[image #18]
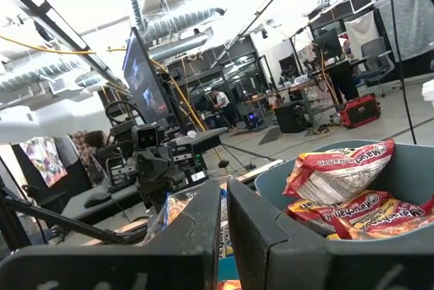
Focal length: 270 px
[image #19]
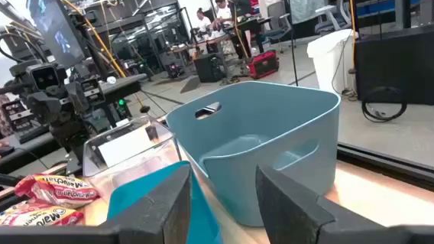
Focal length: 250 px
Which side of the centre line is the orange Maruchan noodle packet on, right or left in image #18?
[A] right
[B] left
A

